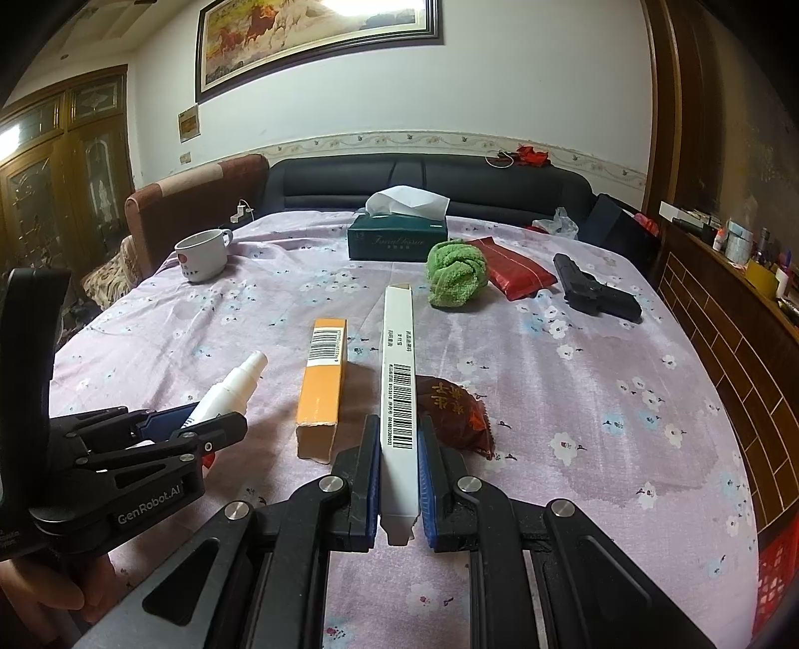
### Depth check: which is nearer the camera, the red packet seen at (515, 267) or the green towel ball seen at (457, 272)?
green towel ball

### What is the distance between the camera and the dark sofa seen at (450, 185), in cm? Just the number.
127.4

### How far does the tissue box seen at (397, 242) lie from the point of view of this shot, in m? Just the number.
0.419

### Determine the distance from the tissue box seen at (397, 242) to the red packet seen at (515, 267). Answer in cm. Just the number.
16.7

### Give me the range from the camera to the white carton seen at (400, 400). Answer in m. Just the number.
0.118

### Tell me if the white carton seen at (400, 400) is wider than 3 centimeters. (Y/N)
N.

